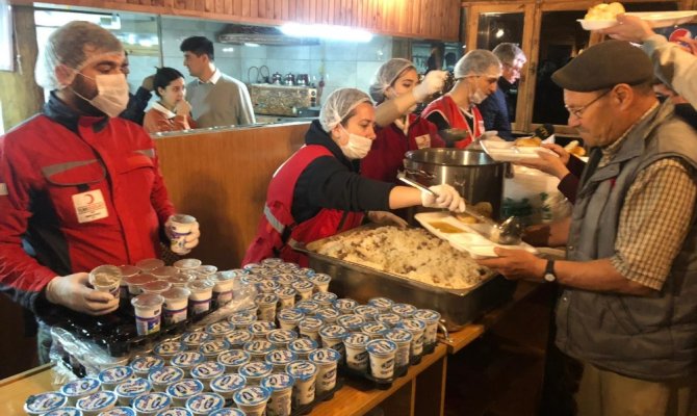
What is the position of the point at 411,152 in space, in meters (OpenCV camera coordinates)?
(0.27, -0.24, 2.31)

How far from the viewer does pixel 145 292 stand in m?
1.28

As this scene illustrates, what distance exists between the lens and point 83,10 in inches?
96.9

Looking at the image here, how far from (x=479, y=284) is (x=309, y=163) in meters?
0.70

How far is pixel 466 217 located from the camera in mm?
1896

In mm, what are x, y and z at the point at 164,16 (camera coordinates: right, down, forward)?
(-941, -983, 2732)

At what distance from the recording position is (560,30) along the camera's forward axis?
4.96 m

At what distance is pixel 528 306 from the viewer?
286 centimetres

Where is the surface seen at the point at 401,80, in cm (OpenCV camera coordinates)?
(28, -69, 289)

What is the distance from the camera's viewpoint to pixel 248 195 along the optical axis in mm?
3018

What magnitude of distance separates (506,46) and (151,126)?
273 centimetres

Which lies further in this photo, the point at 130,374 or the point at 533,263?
the point at 533,263

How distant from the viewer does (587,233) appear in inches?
59.2

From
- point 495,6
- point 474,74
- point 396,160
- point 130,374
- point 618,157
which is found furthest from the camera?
point 495,6

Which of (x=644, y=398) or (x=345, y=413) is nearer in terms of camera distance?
(x=345, y=413)

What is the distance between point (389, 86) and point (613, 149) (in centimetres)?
160

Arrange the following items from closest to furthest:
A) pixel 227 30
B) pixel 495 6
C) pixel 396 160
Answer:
pixel 396 160 → pixel 227 30 → pixel 495 6

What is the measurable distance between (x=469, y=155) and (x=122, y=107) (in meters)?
1.46

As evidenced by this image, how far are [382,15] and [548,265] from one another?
10.8 feet

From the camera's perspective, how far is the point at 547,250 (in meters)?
1.87

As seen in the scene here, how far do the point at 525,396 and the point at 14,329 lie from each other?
7.28 ft

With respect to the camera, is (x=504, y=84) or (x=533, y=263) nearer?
(x=533, y=263)

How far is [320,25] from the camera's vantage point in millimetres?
3684
